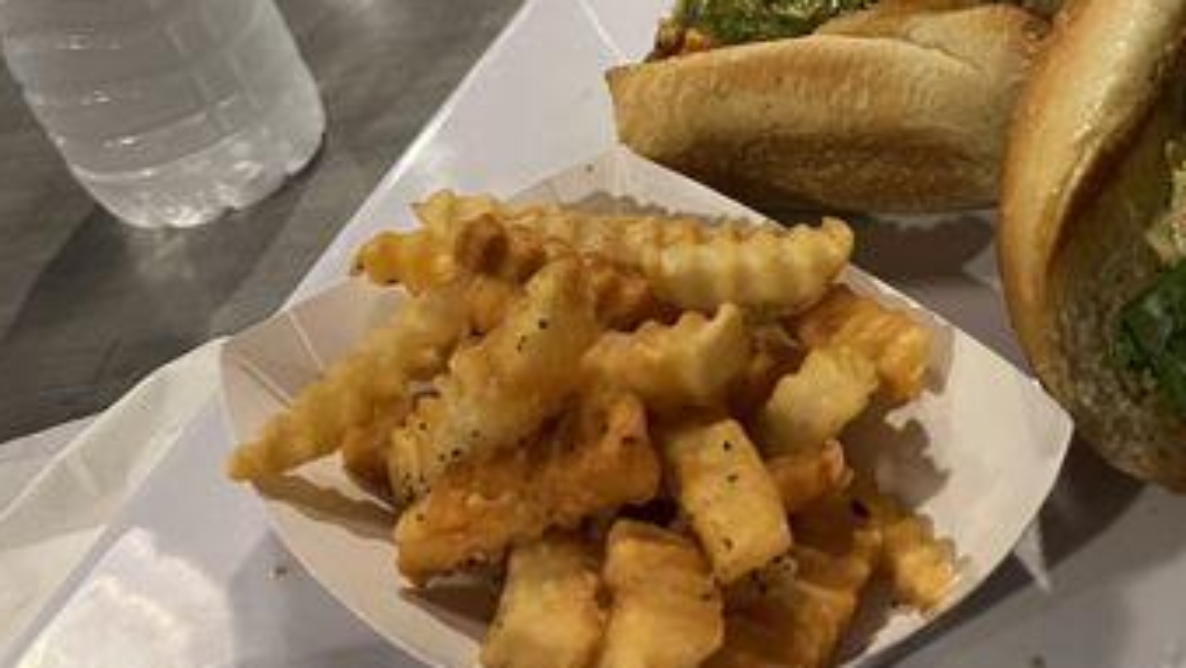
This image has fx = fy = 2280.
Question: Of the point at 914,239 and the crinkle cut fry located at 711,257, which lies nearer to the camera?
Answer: the crinkle cut fry located at 711,257

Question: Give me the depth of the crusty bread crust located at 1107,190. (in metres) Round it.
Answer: 0.41 metres

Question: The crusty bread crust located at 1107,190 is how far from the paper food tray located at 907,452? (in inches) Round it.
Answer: 2 inches

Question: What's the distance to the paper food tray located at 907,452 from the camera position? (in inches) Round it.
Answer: 16 inches

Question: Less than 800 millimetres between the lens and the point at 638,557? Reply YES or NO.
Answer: YES

